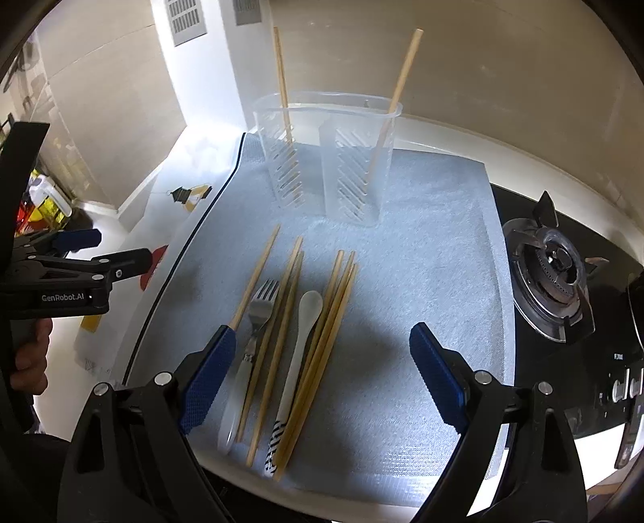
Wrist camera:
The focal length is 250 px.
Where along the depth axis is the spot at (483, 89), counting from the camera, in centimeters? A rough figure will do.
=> 28 centimeters
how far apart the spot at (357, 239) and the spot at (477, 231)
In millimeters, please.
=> 149 millimeters
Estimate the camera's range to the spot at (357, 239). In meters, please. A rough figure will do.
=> 0.30 meters
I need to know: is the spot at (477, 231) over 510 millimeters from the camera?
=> nope
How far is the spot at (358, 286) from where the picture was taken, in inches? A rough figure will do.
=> 10 inches
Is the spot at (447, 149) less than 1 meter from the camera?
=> yep
